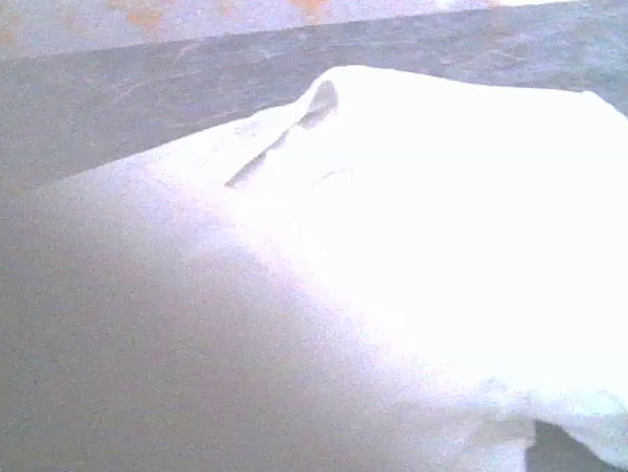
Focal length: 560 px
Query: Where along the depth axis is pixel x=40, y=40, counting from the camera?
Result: Maybe 49.6 cm.
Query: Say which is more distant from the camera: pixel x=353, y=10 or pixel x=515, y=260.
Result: It would be pixel x=353, y=10.
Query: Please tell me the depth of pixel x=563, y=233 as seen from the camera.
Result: Close to 24.3 cm.
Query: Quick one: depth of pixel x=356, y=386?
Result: Around 21.2 cm.
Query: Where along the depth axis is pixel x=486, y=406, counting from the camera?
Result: Its depth is about 20.3 cm.
